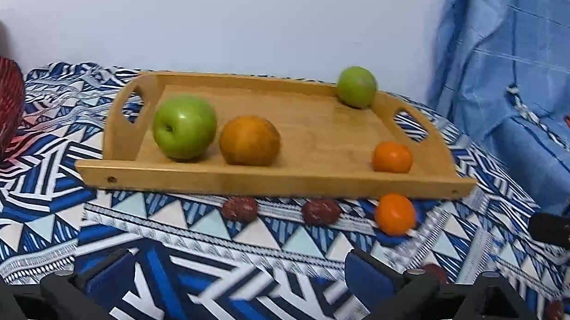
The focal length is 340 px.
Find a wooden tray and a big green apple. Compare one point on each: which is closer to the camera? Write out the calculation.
Wooden tray: at (329, 141), depth ≈ 36.8 cm
Big green apple: at (183, 128), depth ≈ 27.9 cm
Comparison: 27.9 < 36.8
Closer to the camera: big green apple
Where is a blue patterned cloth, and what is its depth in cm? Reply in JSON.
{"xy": [211, 280], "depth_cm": 21.5}
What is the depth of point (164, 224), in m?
0.25
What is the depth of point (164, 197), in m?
0.28
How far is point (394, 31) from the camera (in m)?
0.63
